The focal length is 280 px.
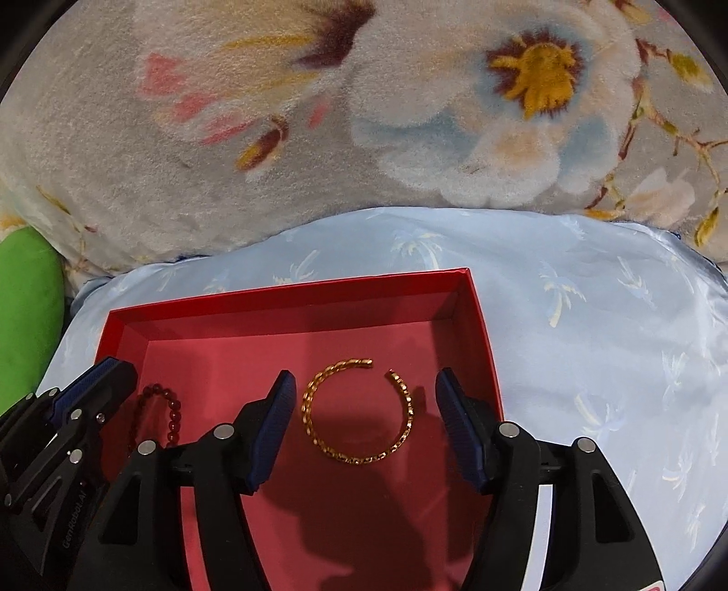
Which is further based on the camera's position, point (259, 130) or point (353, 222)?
point (353, 222)

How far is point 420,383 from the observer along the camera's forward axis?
146mm

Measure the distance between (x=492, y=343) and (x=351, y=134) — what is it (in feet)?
0.533

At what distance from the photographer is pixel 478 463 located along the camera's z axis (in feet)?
0.215

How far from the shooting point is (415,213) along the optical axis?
0.216 m

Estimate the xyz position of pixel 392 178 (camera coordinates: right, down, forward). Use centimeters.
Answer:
(2.1, -10.0, 20.6)

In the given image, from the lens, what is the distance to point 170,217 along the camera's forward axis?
0.740 ft

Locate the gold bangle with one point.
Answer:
(360, 412)

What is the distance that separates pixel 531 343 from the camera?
14.3 cm

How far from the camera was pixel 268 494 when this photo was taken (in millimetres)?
124

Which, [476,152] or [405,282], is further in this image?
[476,152]

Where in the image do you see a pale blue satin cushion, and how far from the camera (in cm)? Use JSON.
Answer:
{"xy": [592, 328], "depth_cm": 13.7}

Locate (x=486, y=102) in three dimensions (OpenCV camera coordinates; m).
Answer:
(0.077, -0.130, 0.134)

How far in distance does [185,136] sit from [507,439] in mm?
253

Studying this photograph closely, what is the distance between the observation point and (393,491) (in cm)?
12.0

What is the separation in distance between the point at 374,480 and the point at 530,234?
20.5 cm

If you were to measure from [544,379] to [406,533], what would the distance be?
0.368 feet

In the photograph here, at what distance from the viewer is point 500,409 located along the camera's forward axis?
0.299 feet

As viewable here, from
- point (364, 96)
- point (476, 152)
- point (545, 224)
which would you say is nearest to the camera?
point (364, 96)
